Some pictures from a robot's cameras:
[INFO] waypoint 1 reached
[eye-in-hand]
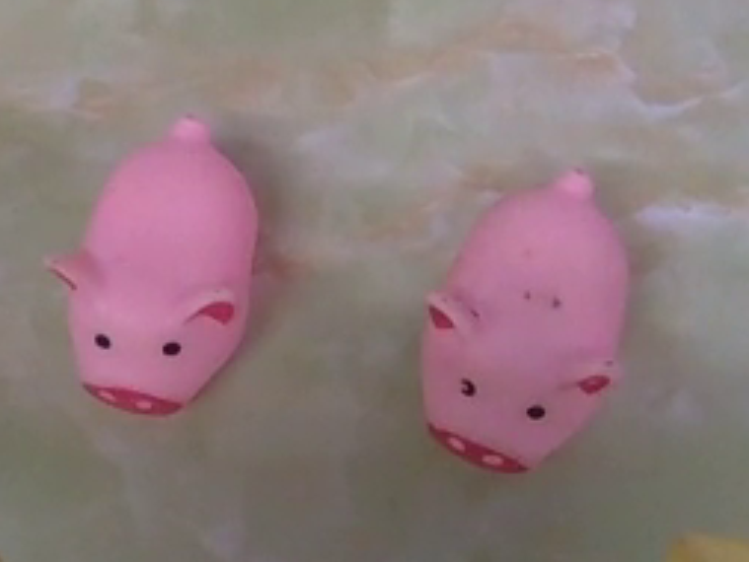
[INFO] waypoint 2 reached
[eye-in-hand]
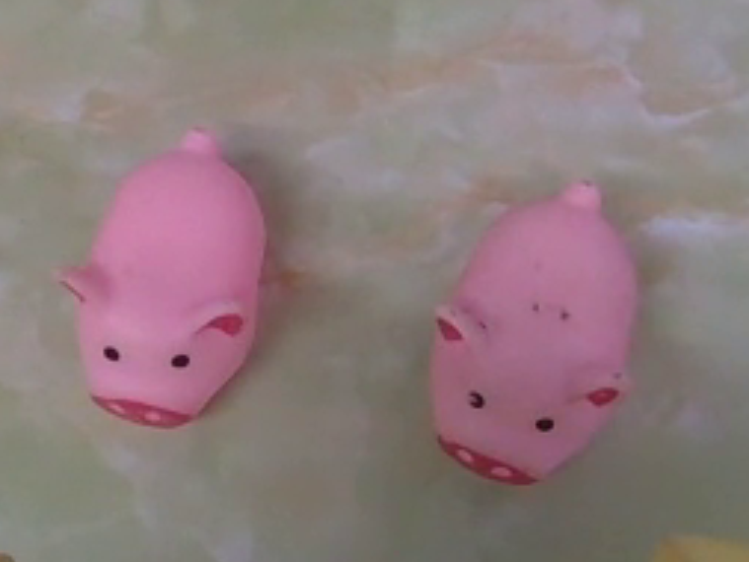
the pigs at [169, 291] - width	3.2 cm.
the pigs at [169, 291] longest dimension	4.5 cm.
